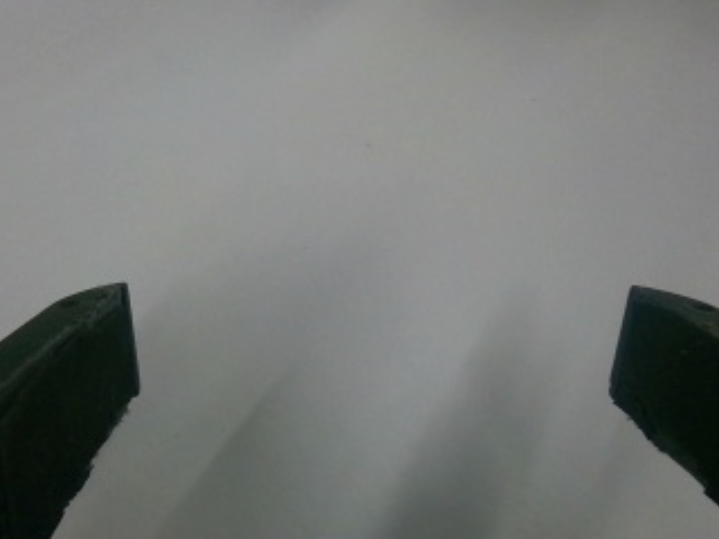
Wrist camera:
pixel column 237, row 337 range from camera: 14.1cm
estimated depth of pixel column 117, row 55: 20.9cm
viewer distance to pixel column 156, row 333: 14.1cm
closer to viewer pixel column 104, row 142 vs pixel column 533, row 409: pixel column 533, row 409
